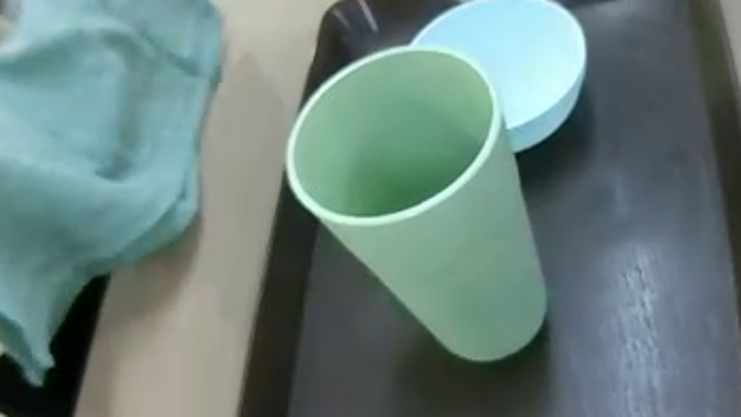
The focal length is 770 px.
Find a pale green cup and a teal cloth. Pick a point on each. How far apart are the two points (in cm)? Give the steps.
Pale green cup: pixel (401, 159), depth ≈ 35.6 cm
Teal cloth: pixel (39, 176), depth ≈ 42.6 cm
Offset across the image ≈ 23.0 cm
Depth offset = 42.6 - 35.6 = 7.0 cm
Straight-line distance = sqrt(offset across the image^2 + depth offset^2) = sqrt(23.0^2 + 7.0^2) = 24.0 cm
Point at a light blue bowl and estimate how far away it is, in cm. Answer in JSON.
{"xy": [528, 43], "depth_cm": 45.0}
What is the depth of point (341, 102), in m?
0.321
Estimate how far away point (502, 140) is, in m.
0.285
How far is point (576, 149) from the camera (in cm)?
46.4
